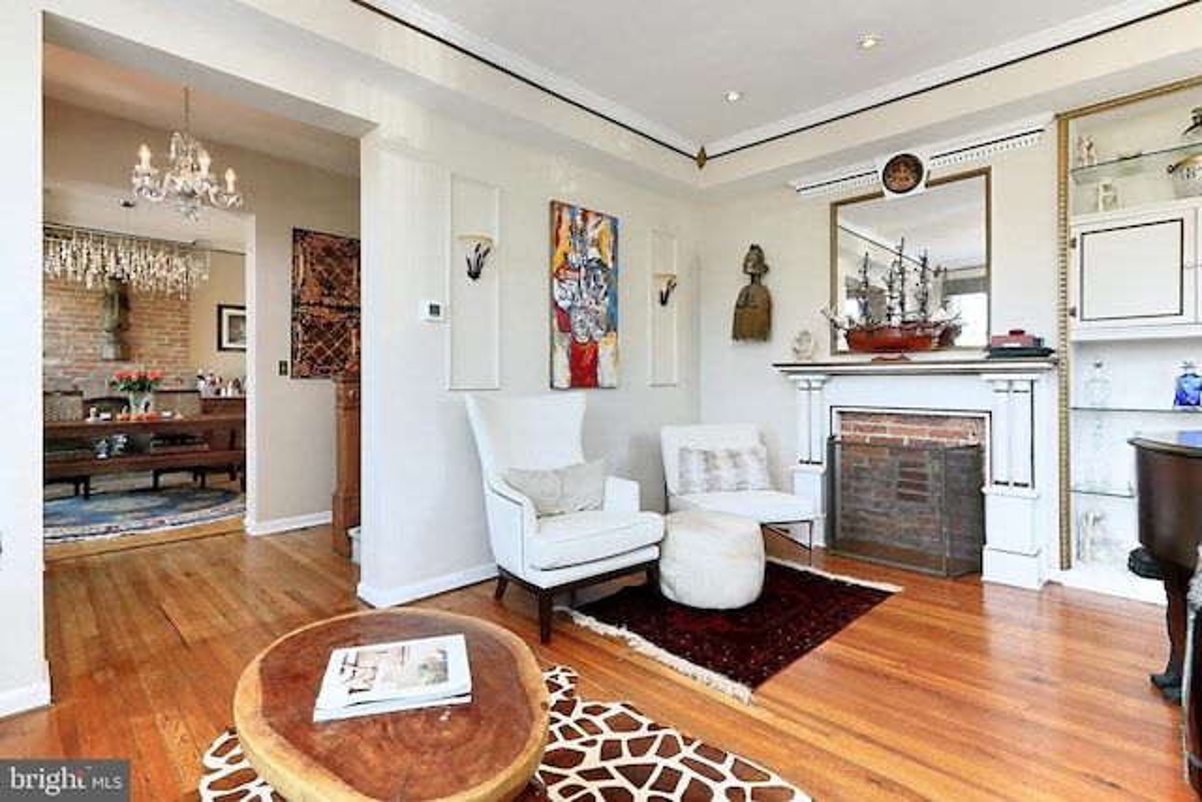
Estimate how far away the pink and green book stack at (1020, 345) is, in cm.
339.1
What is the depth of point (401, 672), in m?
1.411
